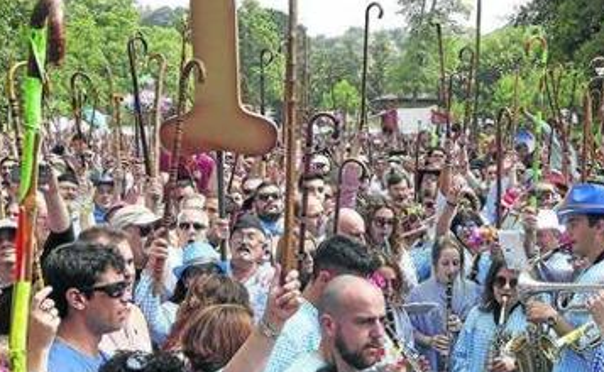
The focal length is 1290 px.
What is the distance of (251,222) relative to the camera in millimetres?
7531

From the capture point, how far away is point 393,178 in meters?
11.2

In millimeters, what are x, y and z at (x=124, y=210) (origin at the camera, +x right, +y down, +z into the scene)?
(-1091, 150, 7962)

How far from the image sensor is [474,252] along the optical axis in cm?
897

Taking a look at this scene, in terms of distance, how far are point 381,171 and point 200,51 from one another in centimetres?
1008

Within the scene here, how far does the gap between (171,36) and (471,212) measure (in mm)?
65738

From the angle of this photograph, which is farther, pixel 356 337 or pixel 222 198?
pixel 222 198

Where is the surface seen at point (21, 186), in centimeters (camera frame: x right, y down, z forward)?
(-65, 0, 303)

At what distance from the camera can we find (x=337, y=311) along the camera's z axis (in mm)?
4410

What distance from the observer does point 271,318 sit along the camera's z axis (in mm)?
4355

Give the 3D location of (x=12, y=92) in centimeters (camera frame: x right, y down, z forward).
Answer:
(-163, -53, 732)

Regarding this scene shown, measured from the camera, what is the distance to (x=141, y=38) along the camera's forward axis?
935 cm

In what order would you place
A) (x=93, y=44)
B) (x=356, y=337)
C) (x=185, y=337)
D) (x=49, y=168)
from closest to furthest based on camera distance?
(x=356, y=337) < (x=185, y=337) < (x=49, y=168) < (x=93, y=44)

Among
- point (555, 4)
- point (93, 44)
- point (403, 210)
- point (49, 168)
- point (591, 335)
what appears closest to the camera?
point (591, 335)

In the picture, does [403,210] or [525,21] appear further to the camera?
[525,21]

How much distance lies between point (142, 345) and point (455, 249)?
3.00 metres

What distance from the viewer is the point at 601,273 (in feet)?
20.5

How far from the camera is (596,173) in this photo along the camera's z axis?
12414 mm

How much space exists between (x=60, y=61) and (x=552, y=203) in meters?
7.43

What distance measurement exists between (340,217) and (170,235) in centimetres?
123

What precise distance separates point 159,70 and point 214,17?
203cm

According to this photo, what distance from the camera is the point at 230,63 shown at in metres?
6.75

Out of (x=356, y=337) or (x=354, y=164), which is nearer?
(x=356, y=337)
